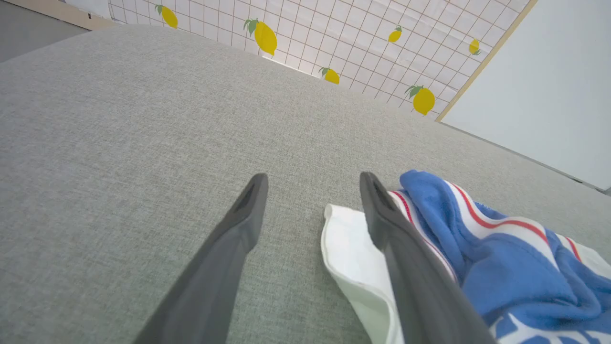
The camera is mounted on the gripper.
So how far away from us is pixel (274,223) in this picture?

0.149 m

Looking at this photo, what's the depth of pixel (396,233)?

0.072 m

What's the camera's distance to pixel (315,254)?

0.143 m

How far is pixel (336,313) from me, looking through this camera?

0.125 m

